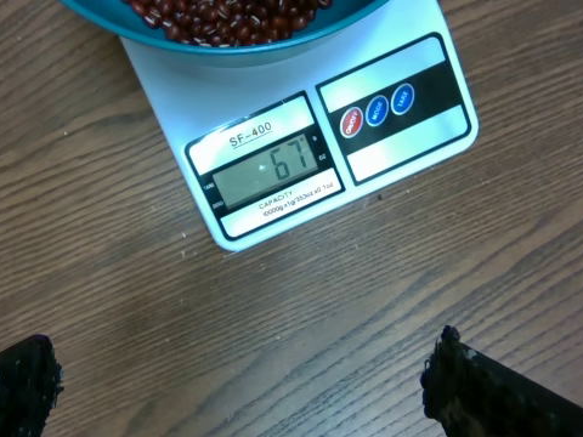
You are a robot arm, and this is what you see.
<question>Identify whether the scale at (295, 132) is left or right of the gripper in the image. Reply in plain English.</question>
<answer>The scale at (295, 132) is positioned to the gripper's right.</answer>
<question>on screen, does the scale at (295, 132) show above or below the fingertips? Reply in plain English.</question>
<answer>The scale at (295, 132) appears above the fingertips in the shot.</answer>
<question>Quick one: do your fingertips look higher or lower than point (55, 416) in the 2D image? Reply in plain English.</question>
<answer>The fingertips are higher in the 2D image.</answer>
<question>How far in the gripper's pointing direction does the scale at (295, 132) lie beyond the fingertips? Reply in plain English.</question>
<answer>Looking down the gripper's axis, the fingertips are behind the scale at (295, 132) by 0.130 m.</answer>
